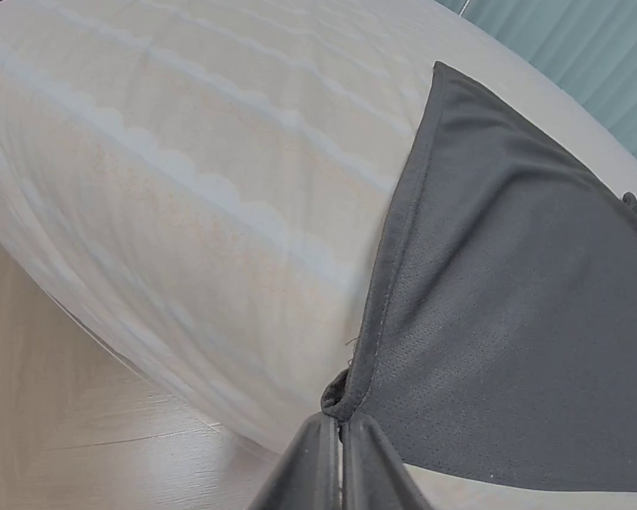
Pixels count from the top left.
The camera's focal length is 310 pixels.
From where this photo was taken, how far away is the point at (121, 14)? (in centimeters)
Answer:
about 21.7 centimeters
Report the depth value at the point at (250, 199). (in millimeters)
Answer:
about 152 millimeters
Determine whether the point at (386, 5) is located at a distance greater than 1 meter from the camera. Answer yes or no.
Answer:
no
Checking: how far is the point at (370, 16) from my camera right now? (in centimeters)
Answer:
about 43.1 centimeters
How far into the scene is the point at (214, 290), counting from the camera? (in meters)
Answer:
about 0.145 meters
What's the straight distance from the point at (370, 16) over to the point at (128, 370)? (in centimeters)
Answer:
about 69.5 centimeters
